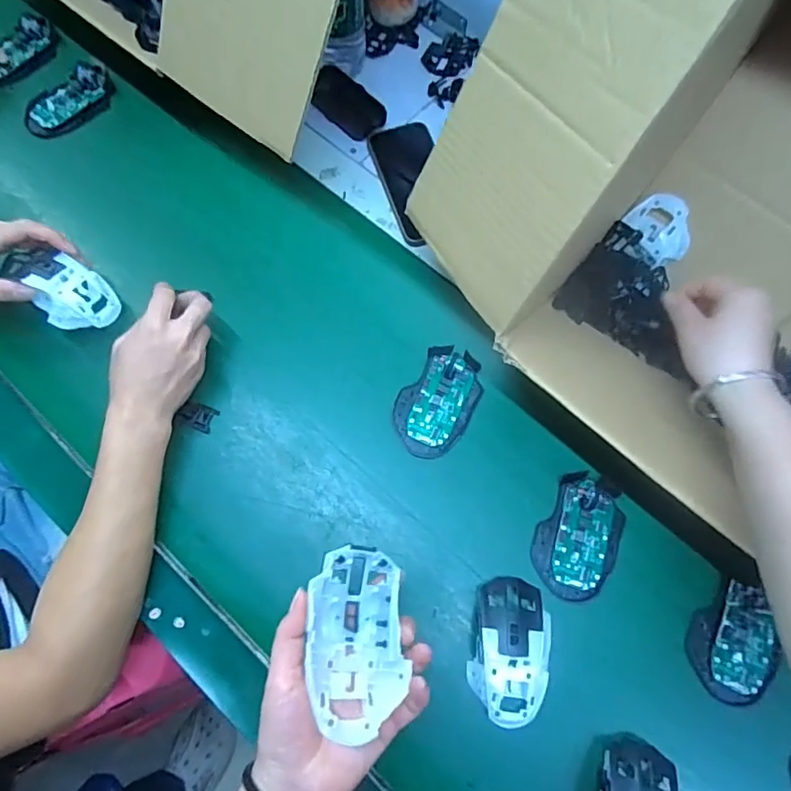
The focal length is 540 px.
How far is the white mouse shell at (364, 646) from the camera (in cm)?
36.3
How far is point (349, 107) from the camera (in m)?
0.655
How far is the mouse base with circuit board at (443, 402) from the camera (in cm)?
54.5
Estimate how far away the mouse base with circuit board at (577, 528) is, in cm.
50.4
